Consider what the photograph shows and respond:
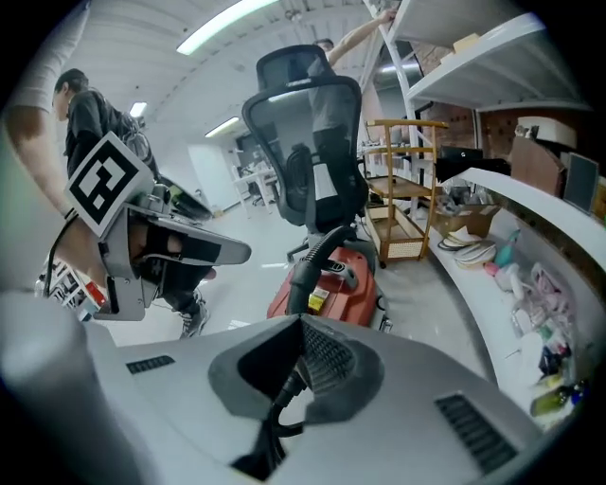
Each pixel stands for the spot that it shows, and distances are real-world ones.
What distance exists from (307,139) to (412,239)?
0.76 metres

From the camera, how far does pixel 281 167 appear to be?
63.1 cm

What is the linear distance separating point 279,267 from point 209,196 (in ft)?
13.63

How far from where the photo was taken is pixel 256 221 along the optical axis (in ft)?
7.70

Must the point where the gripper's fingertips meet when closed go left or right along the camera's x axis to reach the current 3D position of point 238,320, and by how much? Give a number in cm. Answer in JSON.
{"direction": "left", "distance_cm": 36.5}

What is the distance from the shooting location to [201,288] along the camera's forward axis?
1.12 metres

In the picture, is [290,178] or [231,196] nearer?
[290,178]

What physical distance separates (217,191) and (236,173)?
2381 mm

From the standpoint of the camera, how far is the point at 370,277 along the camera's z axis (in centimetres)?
29.3

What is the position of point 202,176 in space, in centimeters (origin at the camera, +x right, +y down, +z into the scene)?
(-289.0, -213.8, 353.0)

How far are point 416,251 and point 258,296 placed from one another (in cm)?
102.5

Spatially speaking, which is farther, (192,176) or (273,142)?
(192,176)

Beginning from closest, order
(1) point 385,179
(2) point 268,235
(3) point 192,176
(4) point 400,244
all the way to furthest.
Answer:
(4) point 400,244
(1) point 385,179
(2) point 268,235
(3) point 192,176

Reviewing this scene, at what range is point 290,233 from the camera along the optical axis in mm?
1603

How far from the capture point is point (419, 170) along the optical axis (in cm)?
66.9

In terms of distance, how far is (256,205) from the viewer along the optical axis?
359.5 centimetres

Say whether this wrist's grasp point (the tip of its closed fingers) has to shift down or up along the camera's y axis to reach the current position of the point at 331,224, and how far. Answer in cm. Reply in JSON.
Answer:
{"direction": "up", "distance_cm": 18.1}

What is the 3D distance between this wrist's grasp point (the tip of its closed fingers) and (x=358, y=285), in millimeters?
209

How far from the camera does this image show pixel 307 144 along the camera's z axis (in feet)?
1.76

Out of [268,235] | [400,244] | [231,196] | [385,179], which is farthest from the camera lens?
[231,196]

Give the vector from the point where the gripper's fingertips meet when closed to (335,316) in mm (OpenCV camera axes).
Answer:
(72, 71, 139)

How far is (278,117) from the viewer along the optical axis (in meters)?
0.46

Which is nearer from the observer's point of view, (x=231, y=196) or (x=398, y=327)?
(x=398, y=327)

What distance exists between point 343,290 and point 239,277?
3.470ft

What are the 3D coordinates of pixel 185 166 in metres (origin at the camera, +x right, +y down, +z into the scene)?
(-3.320, -2.393, 3.183)

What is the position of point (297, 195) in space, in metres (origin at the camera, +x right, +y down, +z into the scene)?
(-0.011, -0.268, 0.700)

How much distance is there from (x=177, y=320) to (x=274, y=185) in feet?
3.96
